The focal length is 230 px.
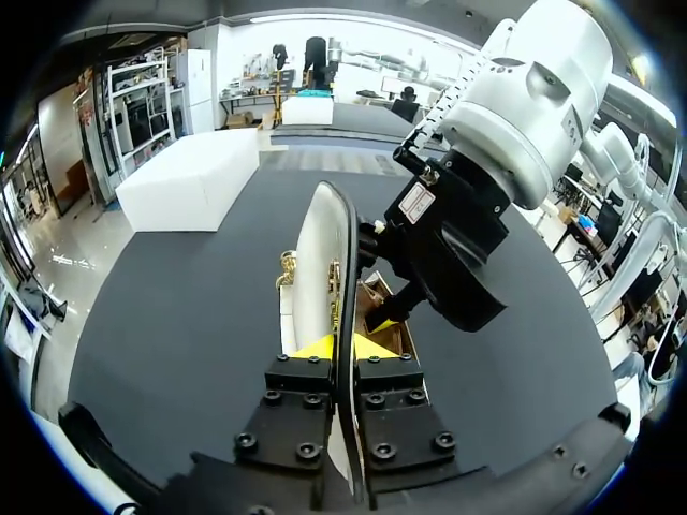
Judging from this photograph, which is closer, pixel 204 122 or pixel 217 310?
pixel 217 310

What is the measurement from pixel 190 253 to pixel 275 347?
11.37 inches

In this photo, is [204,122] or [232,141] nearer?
[232,141]

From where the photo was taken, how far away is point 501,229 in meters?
0.129

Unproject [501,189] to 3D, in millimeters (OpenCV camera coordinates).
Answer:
(106, -44, 120)

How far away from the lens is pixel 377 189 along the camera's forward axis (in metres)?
0.669

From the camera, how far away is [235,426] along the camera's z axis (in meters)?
0.206

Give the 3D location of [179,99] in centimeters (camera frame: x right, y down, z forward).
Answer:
(-288.6, -276.4, 248.3)

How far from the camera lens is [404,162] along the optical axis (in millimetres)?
135

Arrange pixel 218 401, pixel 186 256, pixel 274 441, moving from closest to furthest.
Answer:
pixel 274 441, pixel 218 401, pixel 186 256

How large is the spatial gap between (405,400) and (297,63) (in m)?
5.441

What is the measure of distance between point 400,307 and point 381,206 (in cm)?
43.3

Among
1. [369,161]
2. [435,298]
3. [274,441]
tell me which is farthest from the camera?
[369,161]

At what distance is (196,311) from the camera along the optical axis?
12.58 inches

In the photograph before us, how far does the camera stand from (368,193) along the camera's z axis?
25.16 inches

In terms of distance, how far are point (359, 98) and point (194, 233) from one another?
511.4cm

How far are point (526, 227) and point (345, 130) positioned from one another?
1.081 metres

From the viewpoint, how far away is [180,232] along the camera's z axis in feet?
1.484

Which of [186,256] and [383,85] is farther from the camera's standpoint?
[383,85]

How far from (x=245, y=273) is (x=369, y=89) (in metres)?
5.277

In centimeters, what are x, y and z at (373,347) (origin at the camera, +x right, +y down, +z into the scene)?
(1.4, 4.3, 10.1)

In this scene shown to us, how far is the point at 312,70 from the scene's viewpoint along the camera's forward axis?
317.8 cm

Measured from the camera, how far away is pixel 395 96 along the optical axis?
3.991 meters
